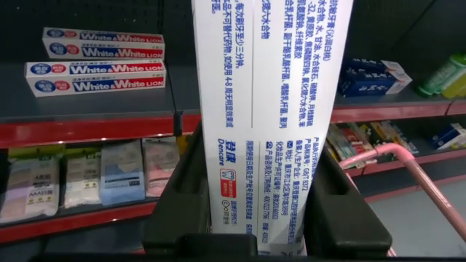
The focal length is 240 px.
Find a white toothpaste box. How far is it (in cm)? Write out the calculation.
Position in the image: (55, 78)
Edge pixels: (95, 61), (95, 92)
Apparent span = 92 - 61 = 31 px
Physical span ≈ 5.3 cm
Depth = focal length · physical span / apparent span = 240 · 5.3 / 31 = 41.0 cm
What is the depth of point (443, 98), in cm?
73.8
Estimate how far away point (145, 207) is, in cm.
74.6
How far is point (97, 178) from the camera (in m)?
0.731
